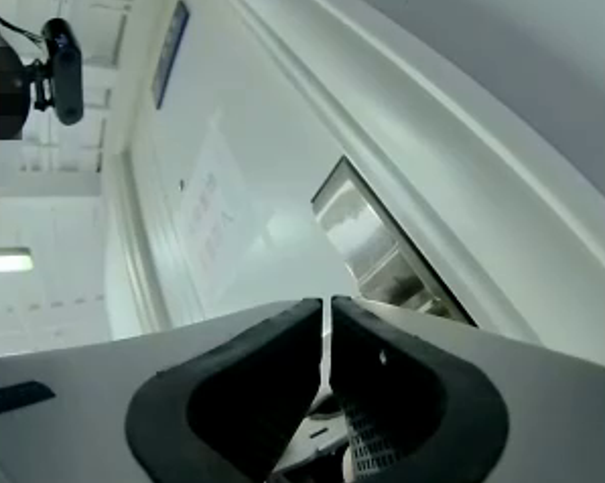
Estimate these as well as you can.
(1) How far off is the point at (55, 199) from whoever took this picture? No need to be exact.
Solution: 1.36 metres
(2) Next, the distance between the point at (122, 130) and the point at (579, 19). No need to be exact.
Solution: 1.21 metres
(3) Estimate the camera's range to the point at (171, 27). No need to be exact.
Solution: 0.60 metres
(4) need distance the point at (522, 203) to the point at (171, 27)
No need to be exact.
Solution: 0.81 metres
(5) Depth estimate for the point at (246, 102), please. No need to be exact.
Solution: 0.40 metres
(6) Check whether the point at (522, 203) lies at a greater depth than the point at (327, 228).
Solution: no
